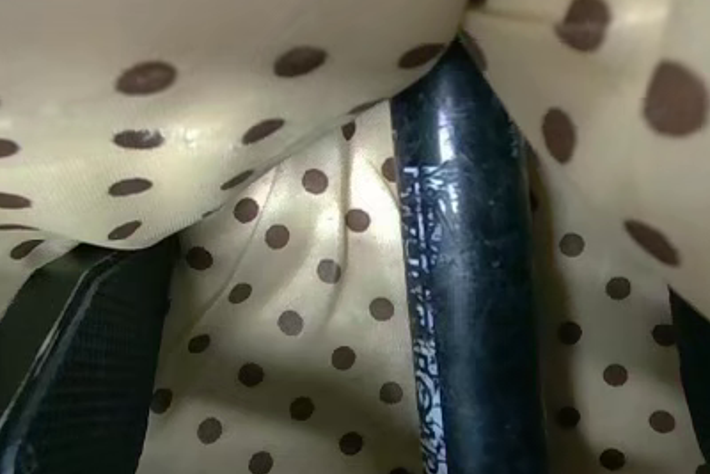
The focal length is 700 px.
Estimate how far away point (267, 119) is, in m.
0.07
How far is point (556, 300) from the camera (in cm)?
9.9
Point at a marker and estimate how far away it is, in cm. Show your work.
Position in the image: (473, 343)
Edges: (410, 334), (539, 322)
Apparent size = sqrt((539 - 410)^2 + (334 - 322)^2) = 130 px
Real size: about 1.6 cm
Depth = focal length * real size / apparent size = 700 * 1.6 / 130 = 8.6 cm
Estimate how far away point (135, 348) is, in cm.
8.2
